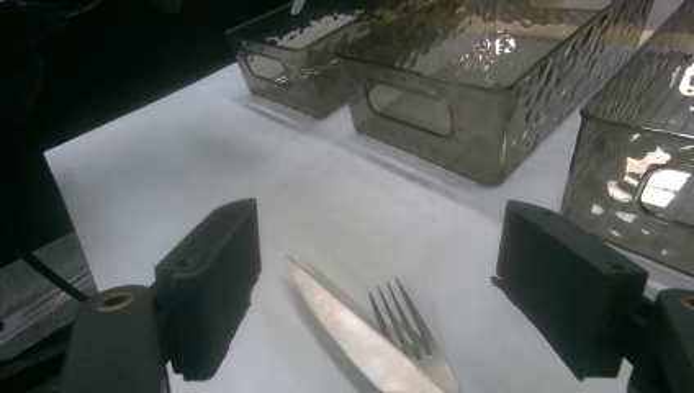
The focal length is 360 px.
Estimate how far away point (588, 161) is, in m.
0.179
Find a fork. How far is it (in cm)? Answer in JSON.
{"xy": [414, 341], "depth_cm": 18.2}
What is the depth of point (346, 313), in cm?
18.9
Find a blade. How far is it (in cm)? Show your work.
Location: (388, 369)
Edges: (342, 348), (365, 322)
Apparent span = sqrt((365 - 342)^2 + (348 - 322)^2) = 35 px
True span ≈ 1.7 cm
Distance from the camera = focal length * true span / apparent span = 360 * 1.7 / 35 = 17.5 cm
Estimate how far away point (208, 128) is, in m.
0.409
